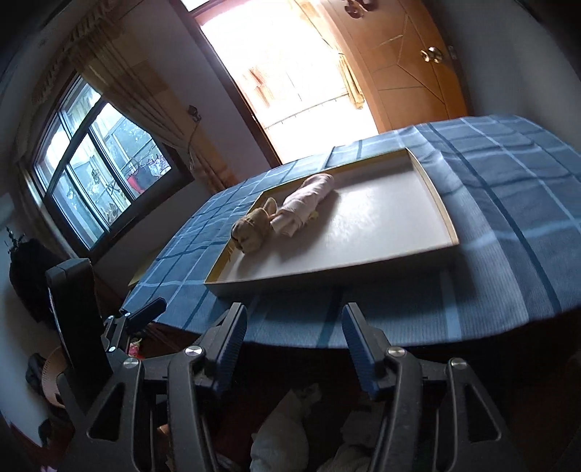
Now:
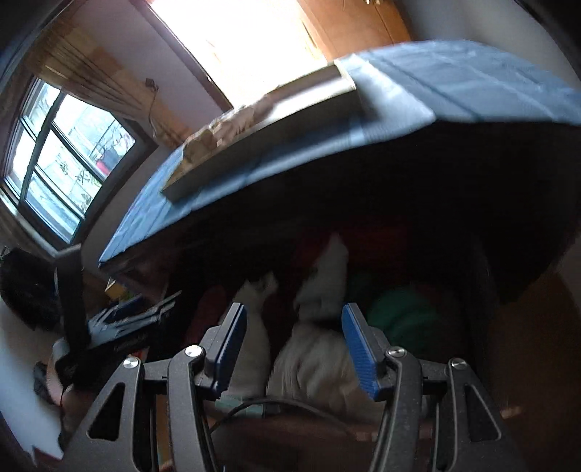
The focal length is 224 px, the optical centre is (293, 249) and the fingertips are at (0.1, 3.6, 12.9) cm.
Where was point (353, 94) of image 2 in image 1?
[451, 249]
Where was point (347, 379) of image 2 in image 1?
out of view
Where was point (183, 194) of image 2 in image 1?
[234, 295]
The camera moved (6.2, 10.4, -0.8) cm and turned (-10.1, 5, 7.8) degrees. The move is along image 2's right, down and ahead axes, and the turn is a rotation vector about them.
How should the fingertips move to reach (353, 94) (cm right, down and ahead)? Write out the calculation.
Same point in image 1: (451, 249)
Lens distortion: too large to triangulate
Depth by eye ≈ 17.0 cm
Right of the camera ≈ 5.7 cm
Down from the camera ≈ -14.8 cm
From the fingertips = (right, down, depth) - fingertips = (5.7, -14.8, 17.0) - (0.1, 3.6, 12.9) = (5.6, -18.4, 4.1) cm
Between the fingers? no
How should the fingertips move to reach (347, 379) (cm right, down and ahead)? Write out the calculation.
Same point in image 1: out of view, so can't triangulate
Depth by eye ≈ 15.7 cm
Right of the camera ≈ 4.4 cm
Down from the camera ≈ 10.6 cm
From the fingertips = (right, down, depth) - fingertips = (4.4, 10.6, 15.7) - (0.1, 3.6, 12.9) = (4.3, 7.0, 2.8) cm
Between the fingers? no
